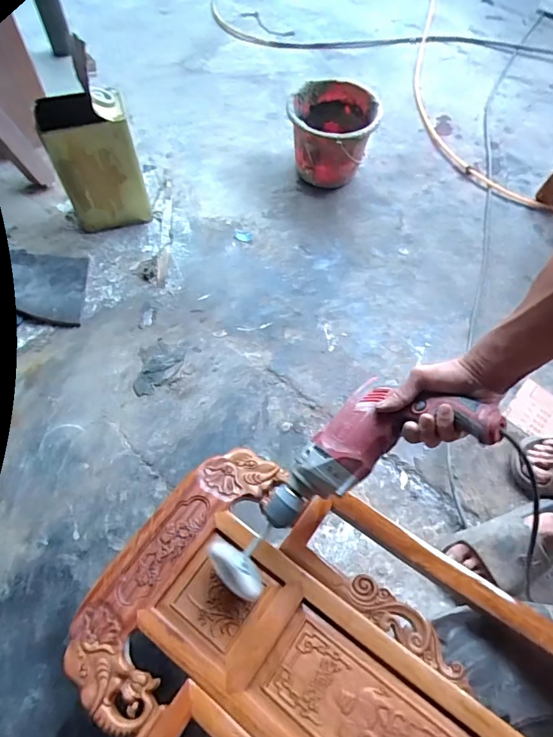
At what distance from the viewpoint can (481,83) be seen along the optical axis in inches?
50.75

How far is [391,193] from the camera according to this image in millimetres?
1141

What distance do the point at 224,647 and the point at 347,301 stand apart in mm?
692

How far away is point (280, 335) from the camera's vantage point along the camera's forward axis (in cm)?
93.7

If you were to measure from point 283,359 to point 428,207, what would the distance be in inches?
22.46

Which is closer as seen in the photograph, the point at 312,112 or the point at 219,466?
the point at 219,466

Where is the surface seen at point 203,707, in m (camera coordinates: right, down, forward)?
(-0.083, 0.383, 0.498)

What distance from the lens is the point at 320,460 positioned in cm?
53.0

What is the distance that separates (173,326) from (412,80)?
42.44 inches

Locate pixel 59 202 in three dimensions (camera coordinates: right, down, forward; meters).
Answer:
(-0.517, -0.396, 1.052)

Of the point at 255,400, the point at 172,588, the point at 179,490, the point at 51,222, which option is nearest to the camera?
the point at 172,588

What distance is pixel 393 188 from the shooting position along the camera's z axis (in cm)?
114.4

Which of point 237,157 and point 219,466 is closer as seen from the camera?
point 219,466

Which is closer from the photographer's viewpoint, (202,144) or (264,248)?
(264,248)

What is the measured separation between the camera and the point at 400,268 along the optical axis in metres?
1.033

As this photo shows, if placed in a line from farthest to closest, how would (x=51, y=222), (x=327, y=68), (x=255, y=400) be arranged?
(x=327, y=68)
(x=51, y=222)
(x=255, y=400)

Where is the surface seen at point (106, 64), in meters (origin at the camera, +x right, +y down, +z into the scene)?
(-0.483, -0.864, 1.252)

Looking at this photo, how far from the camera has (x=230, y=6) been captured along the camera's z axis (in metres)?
1.470

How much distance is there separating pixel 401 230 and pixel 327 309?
0.993 feet

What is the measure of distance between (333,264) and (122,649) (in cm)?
82.5

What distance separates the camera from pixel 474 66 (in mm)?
1355

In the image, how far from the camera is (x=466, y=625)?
55.5cm

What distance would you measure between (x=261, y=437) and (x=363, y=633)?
1.218 ft
